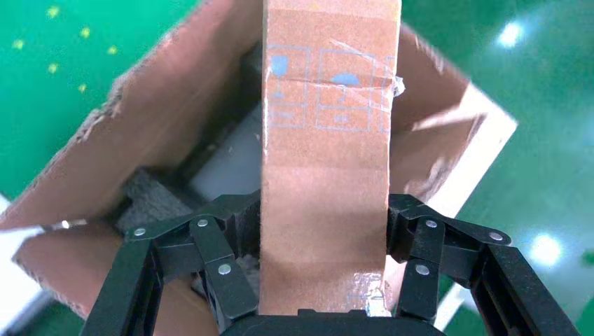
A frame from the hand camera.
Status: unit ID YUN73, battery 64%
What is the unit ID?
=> The unit ID is YUN73.
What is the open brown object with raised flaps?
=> It is an open cardboard box.
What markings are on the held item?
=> It has blue printed lines forming a grid of small panels.
How much extra depth does the spot at pixel (461,304) have over the carton at (162,119), in cm?
=> about 17.4 cm
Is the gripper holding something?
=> Yes, the gripper is holding something between its fingers.
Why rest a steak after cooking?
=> Resting lets the juices settle so that less is lost when the steak is cut.
Distance, the spot at pixel (461,304) to the carton at (162,119), in cm?
=> about 59.1 cm
